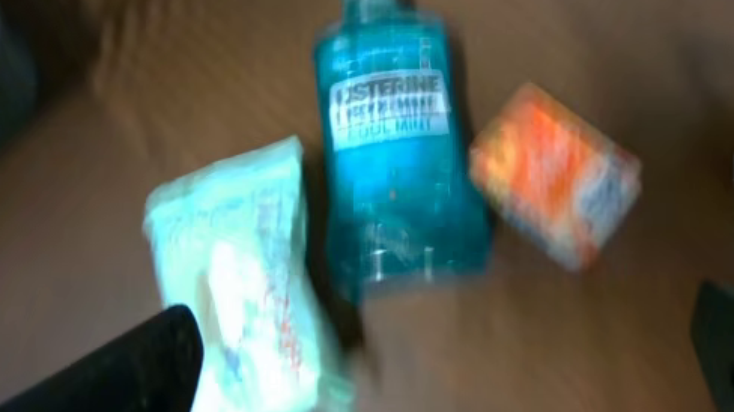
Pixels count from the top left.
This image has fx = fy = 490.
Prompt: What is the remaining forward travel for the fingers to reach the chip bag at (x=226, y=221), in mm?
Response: 124 mm

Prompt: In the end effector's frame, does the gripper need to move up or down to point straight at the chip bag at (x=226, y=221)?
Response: down

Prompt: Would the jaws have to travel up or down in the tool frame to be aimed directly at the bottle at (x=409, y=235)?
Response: down

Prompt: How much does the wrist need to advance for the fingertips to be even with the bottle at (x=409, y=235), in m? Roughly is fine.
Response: 0.12 m

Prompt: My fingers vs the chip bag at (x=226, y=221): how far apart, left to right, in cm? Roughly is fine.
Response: left: 10 cm

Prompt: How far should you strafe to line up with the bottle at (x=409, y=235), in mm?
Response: left: 10 mm

